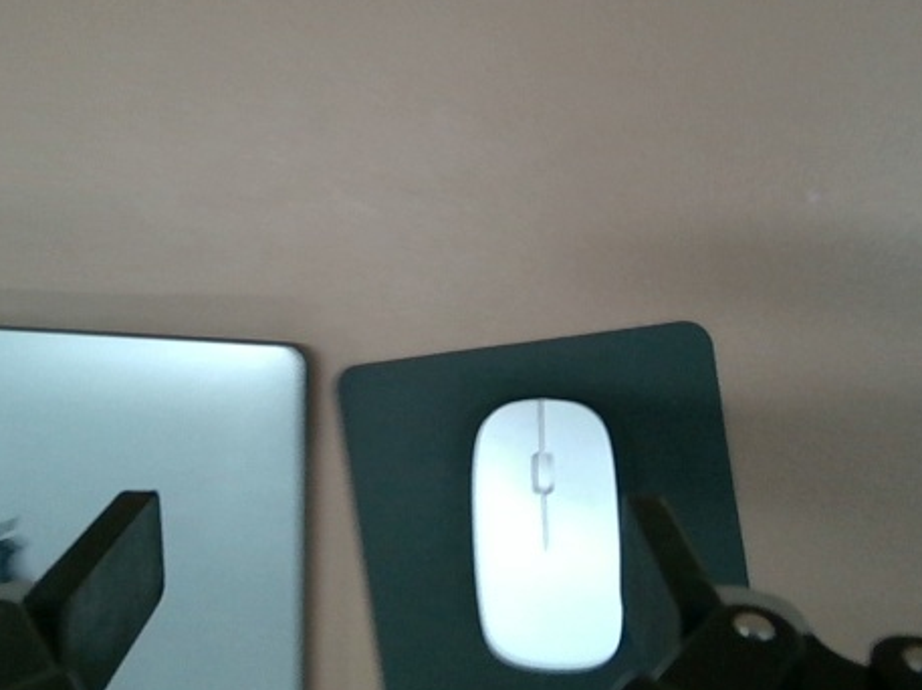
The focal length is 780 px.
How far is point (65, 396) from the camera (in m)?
0.357
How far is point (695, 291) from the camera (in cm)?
32.0
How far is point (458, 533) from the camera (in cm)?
33.7
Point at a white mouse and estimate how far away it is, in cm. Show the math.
Pixel: (547, 553)
Opposite edges: (541, 399), (551, 670)
Apparent size = √((551 − 541)² + (670 − 399)²) = 271 px
Physical size ≈ 10.9 cm
Distance = focal length × physical size / apparent size = 780 × 10.9 / 271 = 31.4 cm
